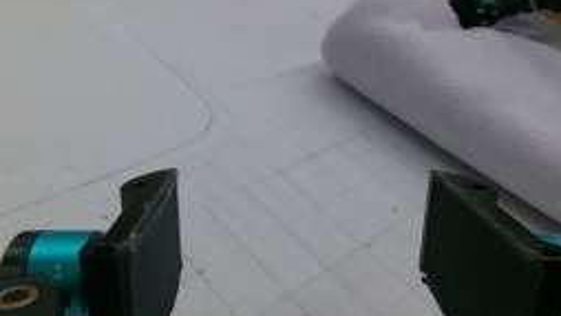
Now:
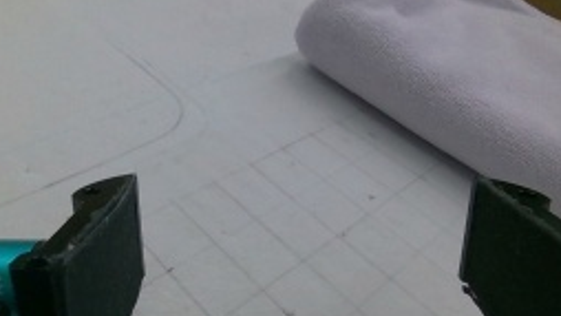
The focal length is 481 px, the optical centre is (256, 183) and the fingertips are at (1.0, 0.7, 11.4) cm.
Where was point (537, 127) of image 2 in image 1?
out of view
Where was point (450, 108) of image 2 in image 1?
[475, 121]
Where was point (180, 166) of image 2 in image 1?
[210, 171]
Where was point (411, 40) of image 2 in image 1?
[436, 55]
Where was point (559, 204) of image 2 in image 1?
out of view
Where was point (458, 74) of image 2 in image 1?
[482, 88]
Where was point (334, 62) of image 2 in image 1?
[359, 75]
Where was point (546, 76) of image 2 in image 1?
out of view
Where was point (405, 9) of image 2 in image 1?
[429, 24]
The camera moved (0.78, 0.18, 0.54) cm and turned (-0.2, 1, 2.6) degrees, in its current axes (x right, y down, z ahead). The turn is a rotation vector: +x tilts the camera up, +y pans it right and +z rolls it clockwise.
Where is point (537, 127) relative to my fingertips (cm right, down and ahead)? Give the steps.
In image 1: out of view, so can't triangulate
Depth by eye ≈ 19.3 cm
Right of the camera = (x - centre x) * depth / focal length = (537 - 256) * 19.3 / 481 = 11.3 cm
Down from the camera = (y - centre y) * depth / focal length = (127 - 183) * 19.3 / 481 = -2.2 cm
From the fingertips = (right, down, depth) - fingertips = (11.3, -2.2, 19.3) - (1.0, 0.7, 11.4) = (10.3, -2.9, 7.9) cm
Would the fingertips close on that exact spot? no
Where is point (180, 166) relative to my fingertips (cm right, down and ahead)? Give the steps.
In image 1: (210, 171)
Lens distortion: small
Without the rotation = (210, 171) rotated by (0.2, -1, -2.6) degrees = (201, 172)
Parallax in x = 201 - 180 = 21 px
Pixels from centre = 201 - 256 = -55 px
Depth = (focal length * move right - pixels from centre * move ahead) / parallax = (481 * 0.78 - (-55) * 0.54) / 21 = (375.18 - (-29.7)) / 21 = 404.88 / 21 = 19.3 cm
Right of the camera = (x - centre x) * depth / focal length = (180 - 256) * 19.3 / 481 = -3.0 cm
Down from the camera = (y - centre y) * depth / focal length = (166 - 183) * 19.3 / 481 = -0.7 cm
From the fingertips = (right, down, depth) - fingertips = (-3.0, -0.7, 19.3) - (1.0, 0.7, 11.4) = (-4.0, -1.4, 7.9) cm
Would the fingertips close on that exact spot? no
